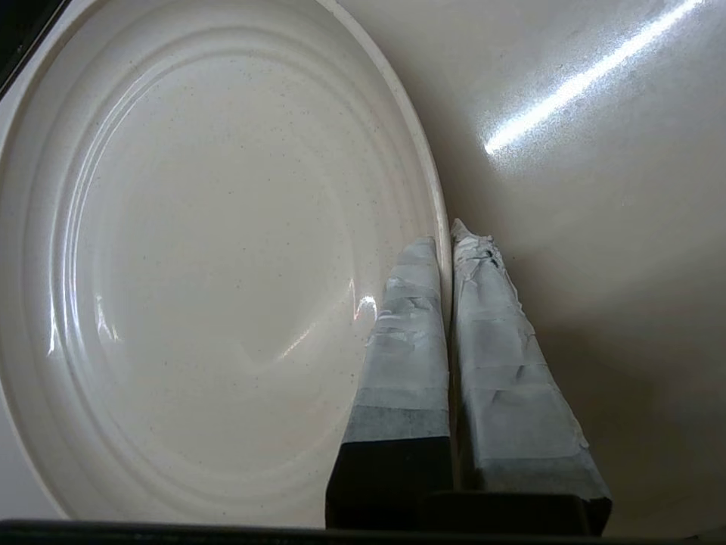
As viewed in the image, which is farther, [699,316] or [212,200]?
[212,200]

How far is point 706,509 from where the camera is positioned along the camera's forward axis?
13.1cm

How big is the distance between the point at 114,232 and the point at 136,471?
103mm

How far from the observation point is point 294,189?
0.183m

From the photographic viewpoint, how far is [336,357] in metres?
0.178

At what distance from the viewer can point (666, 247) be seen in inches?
5.02

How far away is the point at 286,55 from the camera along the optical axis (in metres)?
0.177

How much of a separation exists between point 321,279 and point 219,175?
6.0cm

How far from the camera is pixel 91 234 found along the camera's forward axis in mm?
228

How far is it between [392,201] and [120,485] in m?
0.170

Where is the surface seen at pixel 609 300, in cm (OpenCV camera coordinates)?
(7.2, 0.8, 13.6)

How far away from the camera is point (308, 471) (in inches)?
7.13

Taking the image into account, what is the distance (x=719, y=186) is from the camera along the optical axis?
12.0 cm

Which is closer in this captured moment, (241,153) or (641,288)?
(641,288)

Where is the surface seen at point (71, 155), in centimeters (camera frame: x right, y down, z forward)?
(-12.6, -5.1, 22.3)

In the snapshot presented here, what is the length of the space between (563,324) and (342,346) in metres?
0.076

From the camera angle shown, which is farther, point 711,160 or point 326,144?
point 326,144

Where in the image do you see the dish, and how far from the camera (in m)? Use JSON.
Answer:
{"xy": [183, 266], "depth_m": 0.209}
